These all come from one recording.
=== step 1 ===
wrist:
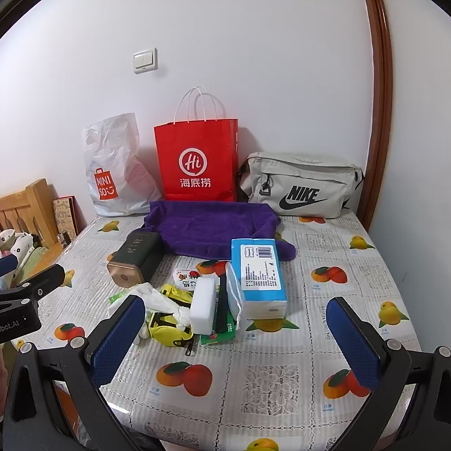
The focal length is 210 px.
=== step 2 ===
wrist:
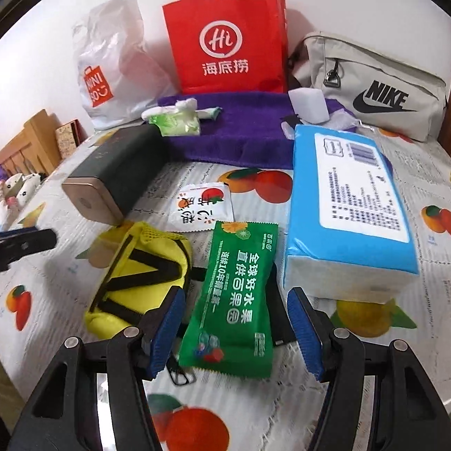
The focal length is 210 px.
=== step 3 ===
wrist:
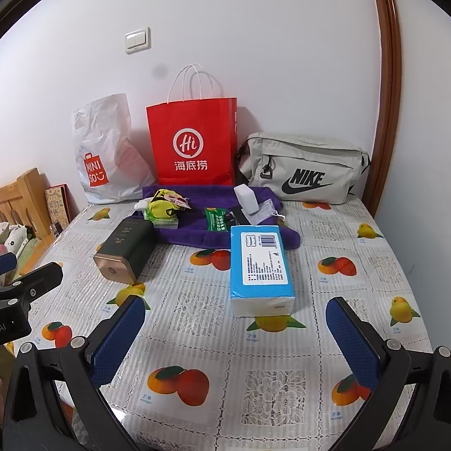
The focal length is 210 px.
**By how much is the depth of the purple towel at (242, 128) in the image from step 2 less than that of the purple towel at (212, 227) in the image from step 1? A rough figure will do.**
27 cm

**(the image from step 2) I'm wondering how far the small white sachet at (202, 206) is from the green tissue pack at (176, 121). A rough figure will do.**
~16 cm

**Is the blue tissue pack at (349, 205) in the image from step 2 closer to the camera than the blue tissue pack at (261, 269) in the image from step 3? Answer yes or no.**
yes

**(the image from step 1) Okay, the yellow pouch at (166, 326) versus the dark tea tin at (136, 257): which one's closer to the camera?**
the yellow pouch

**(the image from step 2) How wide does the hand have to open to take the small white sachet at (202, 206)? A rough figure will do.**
~7 cm

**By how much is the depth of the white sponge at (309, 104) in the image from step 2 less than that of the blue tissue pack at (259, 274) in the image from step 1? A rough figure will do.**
10 cm

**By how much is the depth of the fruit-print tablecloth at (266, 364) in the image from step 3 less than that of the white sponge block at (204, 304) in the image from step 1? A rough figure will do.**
5 cm

